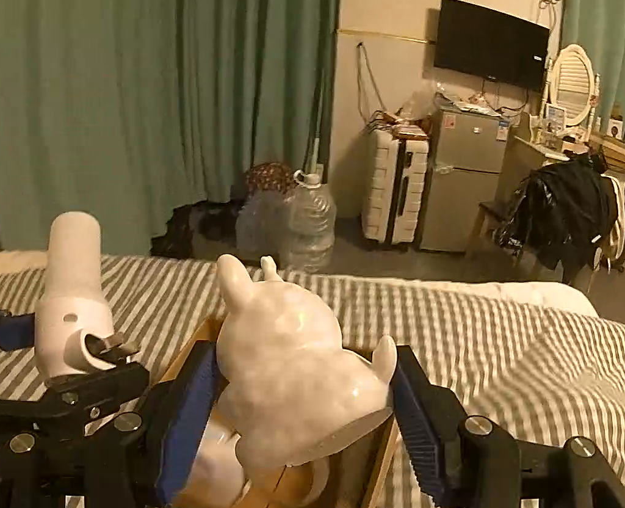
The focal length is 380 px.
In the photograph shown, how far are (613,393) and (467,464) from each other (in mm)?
485

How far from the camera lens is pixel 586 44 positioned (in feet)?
5.300

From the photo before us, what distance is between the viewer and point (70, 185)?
1.078 metres

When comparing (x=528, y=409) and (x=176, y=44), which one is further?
(x=176, y=44)

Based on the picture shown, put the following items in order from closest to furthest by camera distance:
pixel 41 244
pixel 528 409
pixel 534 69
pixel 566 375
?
1. pixel 528 409
2. pixel 566 375
3. pixel 41 244
4. pixel 534 69

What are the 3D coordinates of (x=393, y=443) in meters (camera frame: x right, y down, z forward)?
(0.065, 0.151, 0.269)

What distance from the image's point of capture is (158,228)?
6.168 feet

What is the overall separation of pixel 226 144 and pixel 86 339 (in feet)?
7.340

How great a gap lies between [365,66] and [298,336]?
2127mm

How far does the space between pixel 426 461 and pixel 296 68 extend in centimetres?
223.4

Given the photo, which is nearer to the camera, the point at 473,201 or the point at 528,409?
the point at 528,409

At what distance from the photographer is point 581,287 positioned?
1.292 metres

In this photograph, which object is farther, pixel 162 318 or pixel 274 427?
pixel 162 318

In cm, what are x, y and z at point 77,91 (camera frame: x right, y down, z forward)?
(-80.2, -55.6, 101.8)

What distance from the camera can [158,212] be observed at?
73.85 inches

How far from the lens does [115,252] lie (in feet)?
4.707

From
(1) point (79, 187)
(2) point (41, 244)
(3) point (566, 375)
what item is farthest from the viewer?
(1) point (79, 187)

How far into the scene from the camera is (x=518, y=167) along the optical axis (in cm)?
181.3

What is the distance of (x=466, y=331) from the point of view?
501 mm

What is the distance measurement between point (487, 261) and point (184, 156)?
6.085 feet

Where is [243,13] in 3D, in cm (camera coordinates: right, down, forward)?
(-39.0, -138.0, 182.3)

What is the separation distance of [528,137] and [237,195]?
1.825 m

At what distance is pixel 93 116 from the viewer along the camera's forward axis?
3.755 ft
